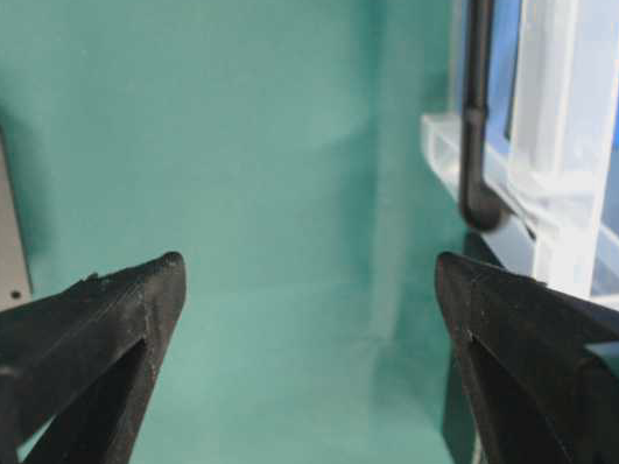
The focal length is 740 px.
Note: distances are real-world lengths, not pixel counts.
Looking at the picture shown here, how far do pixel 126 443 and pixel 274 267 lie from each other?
0.27m

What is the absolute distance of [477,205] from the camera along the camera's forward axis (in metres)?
0.29

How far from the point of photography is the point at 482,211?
291mm

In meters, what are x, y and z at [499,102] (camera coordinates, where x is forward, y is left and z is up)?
(0.292, -0.074, 0.051)

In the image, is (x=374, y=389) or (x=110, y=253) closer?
(x=110, y=253)

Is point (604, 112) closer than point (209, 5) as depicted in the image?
Yes

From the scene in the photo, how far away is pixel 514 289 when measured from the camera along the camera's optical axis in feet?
0.42

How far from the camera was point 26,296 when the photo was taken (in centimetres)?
37.5

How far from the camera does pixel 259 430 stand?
0.45 m

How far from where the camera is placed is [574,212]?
22.9 centimetres

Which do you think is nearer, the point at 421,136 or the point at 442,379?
the point at 421,136

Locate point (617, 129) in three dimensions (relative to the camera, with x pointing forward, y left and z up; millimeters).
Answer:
(369, -152, 50)

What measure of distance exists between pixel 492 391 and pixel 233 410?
12.77 inches

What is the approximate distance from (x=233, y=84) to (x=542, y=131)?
0.581 ft

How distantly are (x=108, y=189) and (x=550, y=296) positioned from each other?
285mm

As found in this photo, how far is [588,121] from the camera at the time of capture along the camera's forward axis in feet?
0.71

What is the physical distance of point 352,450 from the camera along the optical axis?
18.39 inches

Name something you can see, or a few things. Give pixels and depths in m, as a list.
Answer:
- case wall (569,117): 0.216 m
